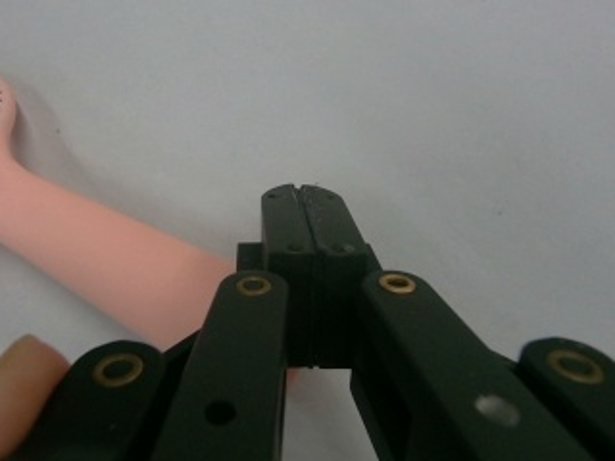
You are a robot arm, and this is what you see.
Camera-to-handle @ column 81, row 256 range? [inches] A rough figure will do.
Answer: 4
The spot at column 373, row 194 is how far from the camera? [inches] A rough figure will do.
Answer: 5
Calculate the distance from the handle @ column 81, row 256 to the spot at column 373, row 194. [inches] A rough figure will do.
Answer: 4
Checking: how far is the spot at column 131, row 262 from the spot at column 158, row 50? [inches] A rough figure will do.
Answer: 3
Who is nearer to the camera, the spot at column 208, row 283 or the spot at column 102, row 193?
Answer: spot at column 208, row 283
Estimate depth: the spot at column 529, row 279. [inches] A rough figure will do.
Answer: 5
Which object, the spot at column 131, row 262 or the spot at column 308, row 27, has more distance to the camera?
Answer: spot at column 308, row 27
